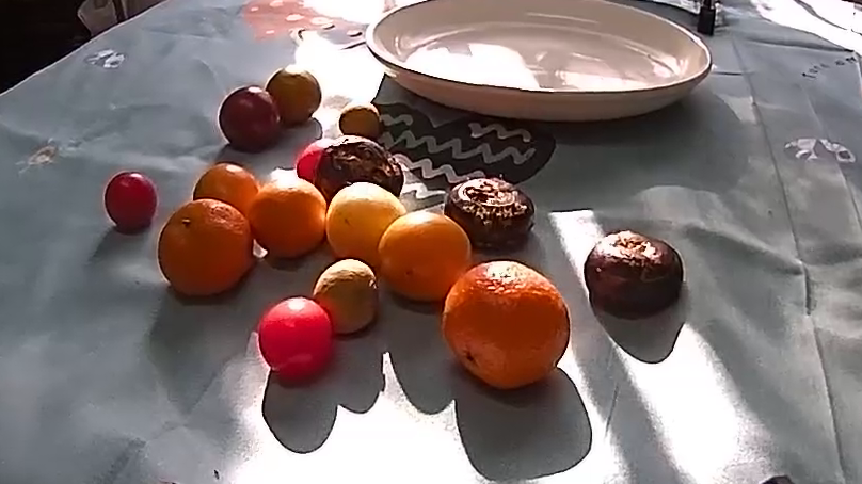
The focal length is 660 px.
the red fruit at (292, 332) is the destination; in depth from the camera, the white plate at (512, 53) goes closer
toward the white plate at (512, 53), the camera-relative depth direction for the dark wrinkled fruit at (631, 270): farther
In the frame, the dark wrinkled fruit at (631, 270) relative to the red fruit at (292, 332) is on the right.
